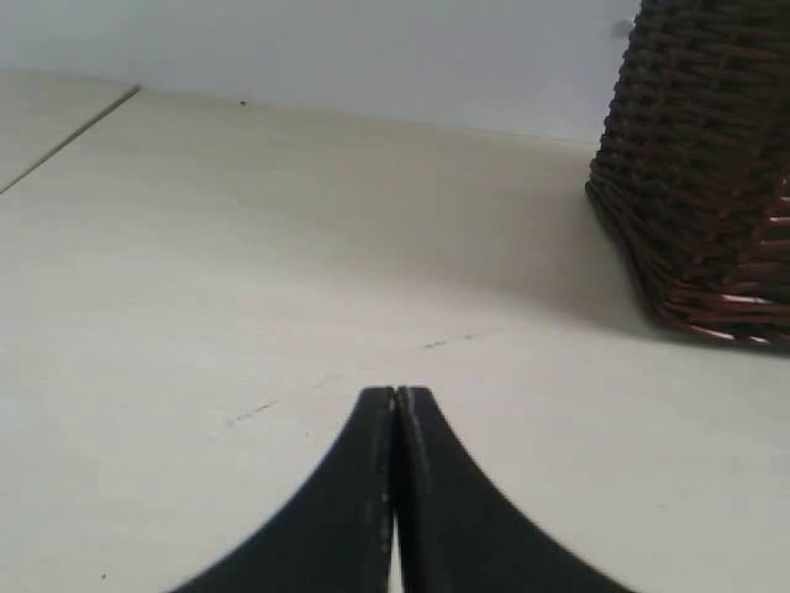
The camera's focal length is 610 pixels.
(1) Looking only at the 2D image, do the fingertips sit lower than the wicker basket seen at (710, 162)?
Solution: yes
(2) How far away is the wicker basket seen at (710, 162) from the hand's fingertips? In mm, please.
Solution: 333
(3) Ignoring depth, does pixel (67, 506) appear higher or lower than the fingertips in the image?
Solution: lower
